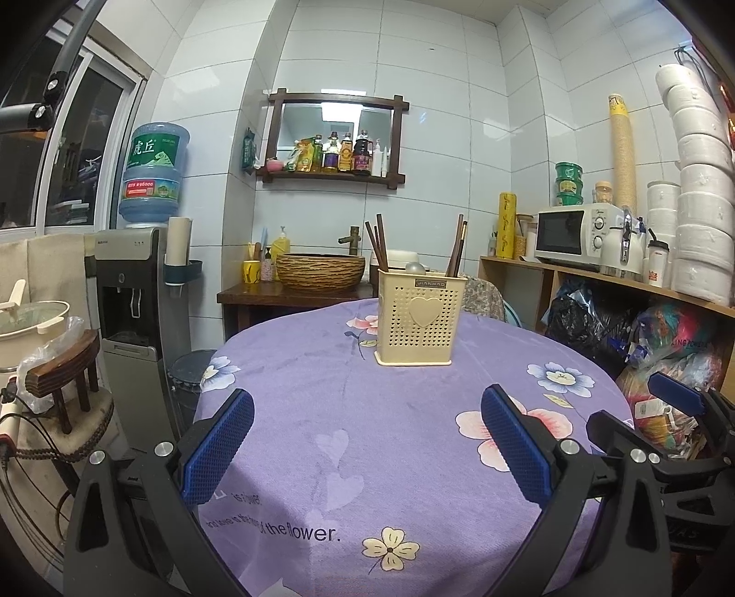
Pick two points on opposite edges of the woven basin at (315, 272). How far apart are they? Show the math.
Physical size ≈ 14.0 cm
Edge pixels: (319, 291), (321, 254)
Apparent size = √((321 - 319)² + (291 - 254)²) = 37 px
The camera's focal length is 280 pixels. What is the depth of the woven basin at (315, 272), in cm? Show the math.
Depth = focal length · physical size / apparent size = 280 · 14.0 / 37 = 105.9 cm
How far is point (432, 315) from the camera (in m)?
0.452
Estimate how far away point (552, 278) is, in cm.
114.4
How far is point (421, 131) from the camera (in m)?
1.354
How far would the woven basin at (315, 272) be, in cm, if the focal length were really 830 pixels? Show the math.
Depth = focal length · physical size / apparent size = 830 · 14.0 / 37 = 314.1 cm
